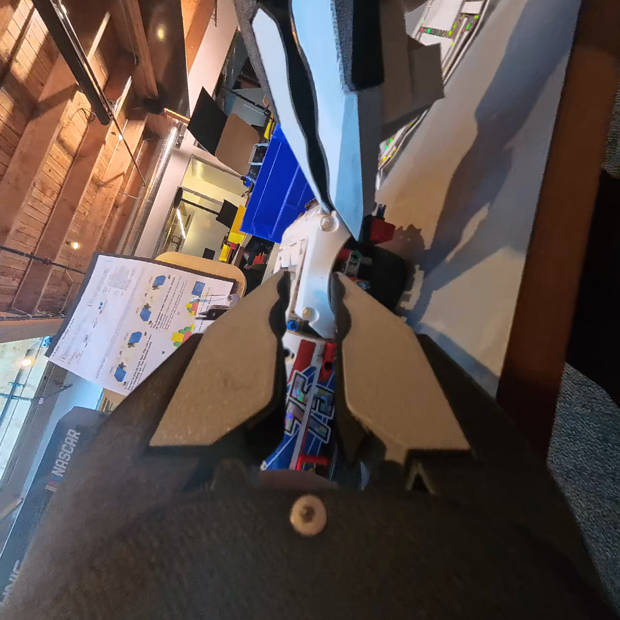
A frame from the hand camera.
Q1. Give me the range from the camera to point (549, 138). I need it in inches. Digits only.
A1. 4.9

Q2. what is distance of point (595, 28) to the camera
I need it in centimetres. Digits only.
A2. 13.2

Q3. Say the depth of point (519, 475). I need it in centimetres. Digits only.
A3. 6.0

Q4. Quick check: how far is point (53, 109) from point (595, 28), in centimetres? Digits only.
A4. 550.9

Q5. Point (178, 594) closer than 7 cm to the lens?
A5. yes

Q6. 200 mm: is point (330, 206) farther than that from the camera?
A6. no

